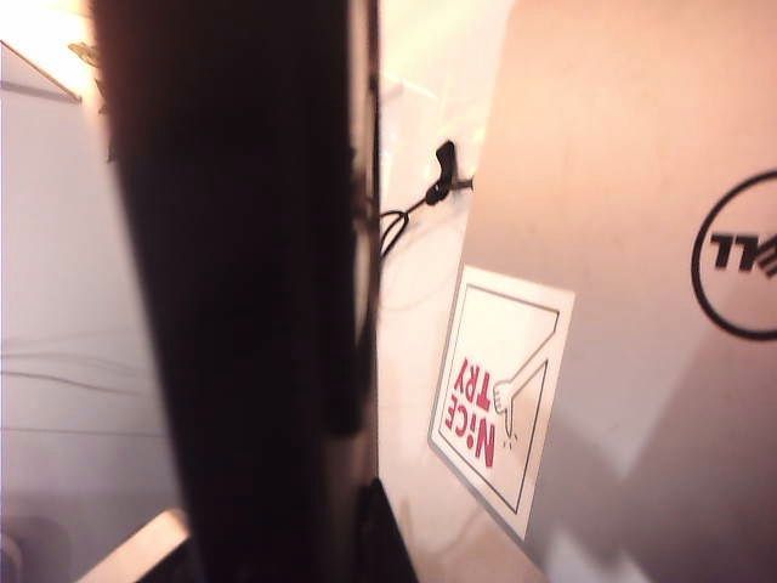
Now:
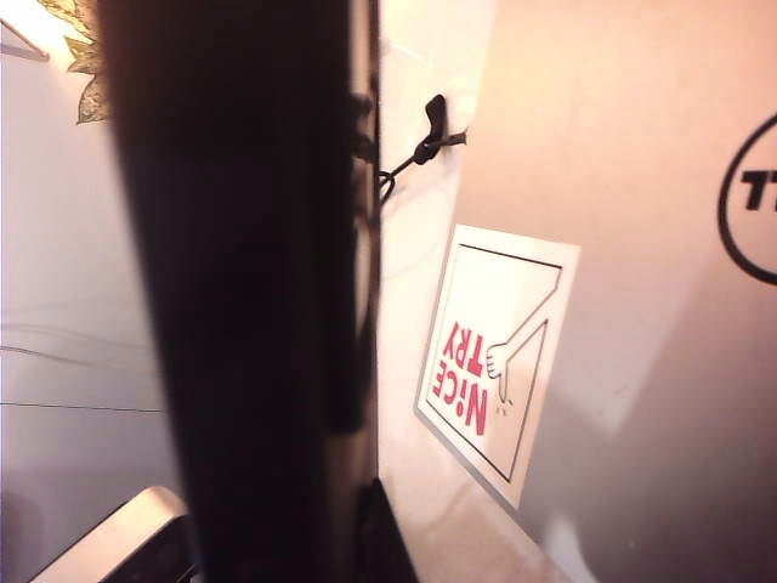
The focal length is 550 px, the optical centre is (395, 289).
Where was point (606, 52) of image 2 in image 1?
[595, 117]
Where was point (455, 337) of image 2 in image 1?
[465, 372]
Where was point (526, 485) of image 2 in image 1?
[531, 516]
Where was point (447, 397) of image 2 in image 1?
[458, 430]
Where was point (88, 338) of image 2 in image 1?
[113, 367]
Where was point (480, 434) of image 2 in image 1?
[489, 466]
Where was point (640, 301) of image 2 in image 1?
[628, 346]
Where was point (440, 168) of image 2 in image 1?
[450, 209]
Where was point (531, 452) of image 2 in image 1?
[534, 484]
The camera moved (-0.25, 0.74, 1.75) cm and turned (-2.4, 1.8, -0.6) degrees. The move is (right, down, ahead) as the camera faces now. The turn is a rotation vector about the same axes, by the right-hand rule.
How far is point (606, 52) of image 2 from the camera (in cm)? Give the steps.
Match in image 1: (595, 117)
Lens distortion: small
Corrected for the turn = (595, 117) rotated by (2.4, -1.8, 0.6) degrees = (580, 95)
Disparity in y = 95 − 52 = 43 px
Pixels from centre = 95 − 289 = -194 px
Depth = (focal length × move down − pixels from centre × move ahead) / disparity = (550 × 0.74 − (-194) × 1.75) / 43 = (407 − (-339.5)) / 43 = 746.5 / 43 = 17.4 cm
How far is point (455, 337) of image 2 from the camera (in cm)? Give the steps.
Match in image 1: (465, 372)
Lens distortion: small
Corrected for the turn = (465, 372) rotated by (2.4, -1.8, 0.6) degrees = (446, 349)
Disparity in y = 349 − 337 = 12 px
Pixels from centre = 349 − 289 = 60 px
Depth = (focal length × move down − pixels from centre × move ahead) / disparity = (550 × 0.74 − 60 × 1.75) / 12 = (407 − 105) / 12 = 302 / 12 = 25.2 cm
